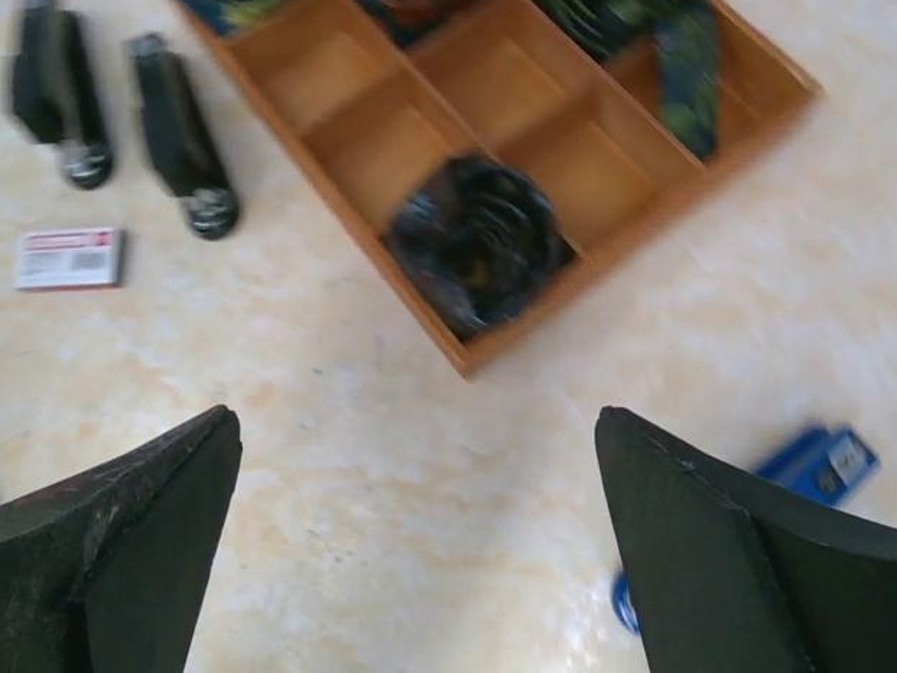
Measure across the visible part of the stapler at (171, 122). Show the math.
True span ≈ 14.5 cm
Opposite edges: (137, 38), (218, 238)
Span in pixels = √((218 − 137)² + (238 − 38)²) = 216 px
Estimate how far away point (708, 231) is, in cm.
38.2
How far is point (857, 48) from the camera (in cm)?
40.9
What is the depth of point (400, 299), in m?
0.388
